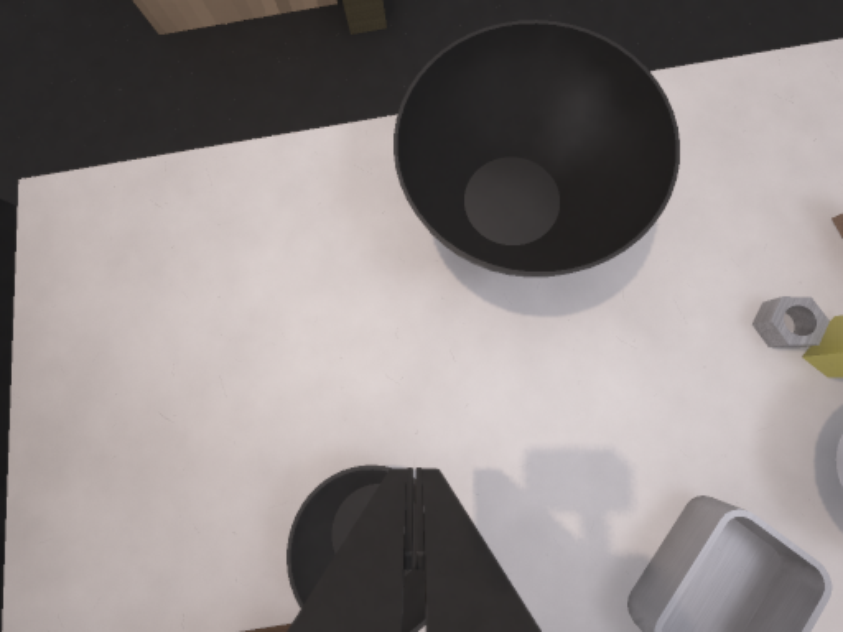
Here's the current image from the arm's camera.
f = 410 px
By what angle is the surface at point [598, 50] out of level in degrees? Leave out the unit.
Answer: 76
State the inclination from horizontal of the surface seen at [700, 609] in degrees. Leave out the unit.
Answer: 0
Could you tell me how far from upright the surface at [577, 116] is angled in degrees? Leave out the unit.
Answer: 33
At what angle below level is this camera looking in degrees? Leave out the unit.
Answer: 79
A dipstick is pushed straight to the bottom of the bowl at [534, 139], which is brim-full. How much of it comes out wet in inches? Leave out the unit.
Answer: 2.9
